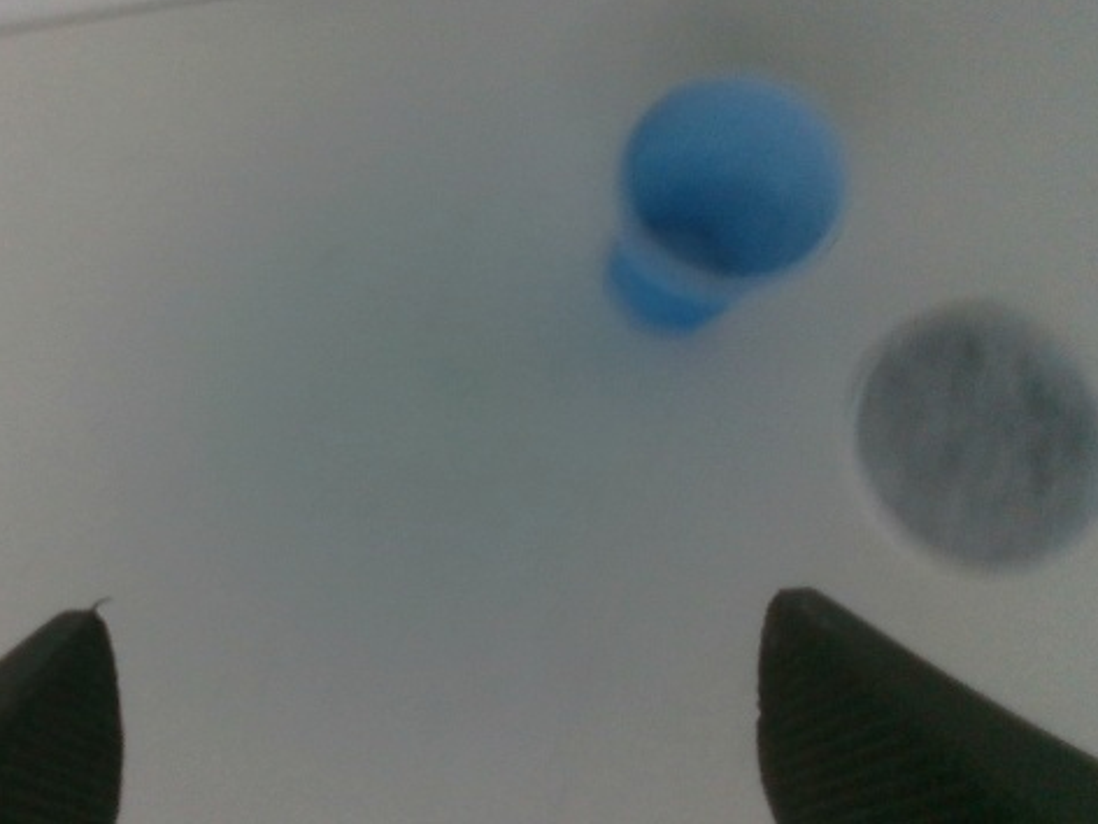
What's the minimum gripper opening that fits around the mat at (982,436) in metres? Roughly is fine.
0.09 m
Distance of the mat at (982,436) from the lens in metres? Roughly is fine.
0.37 m
